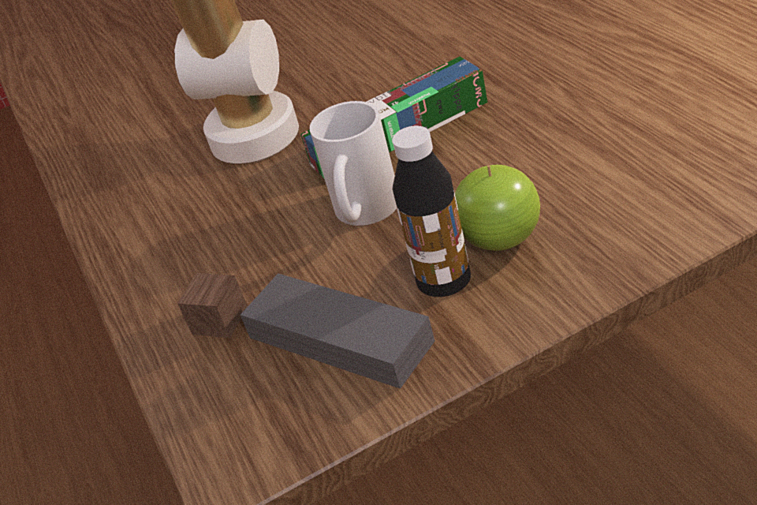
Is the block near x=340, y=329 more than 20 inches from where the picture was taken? yes
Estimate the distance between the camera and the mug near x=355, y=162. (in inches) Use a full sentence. The mug near x=355, y=162 has a depth from the camera of 36 inches.
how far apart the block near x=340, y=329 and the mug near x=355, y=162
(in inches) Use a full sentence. The direct distance between the block near x=340, y=329 and the mug near x=355, y=162 works out to 7 inches.
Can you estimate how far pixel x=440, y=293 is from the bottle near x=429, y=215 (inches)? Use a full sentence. Pixel x=440, y=293 lies at a distance from the bottle near x=429, y=215 of about 3 inches.
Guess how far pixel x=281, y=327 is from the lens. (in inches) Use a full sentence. The camera's distance to pixel x=281, y=327 comes out to 33 inches.
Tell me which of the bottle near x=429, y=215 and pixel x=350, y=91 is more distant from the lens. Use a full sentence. Given the bottle near x=429, y=215 and pixel x=350, y=91, the farther one from the lens is pixel x=350, y=91.
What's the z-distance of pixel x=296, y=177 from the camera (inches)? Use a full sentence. The range from the camera to pixel x=296, y=177 is 41 inches.
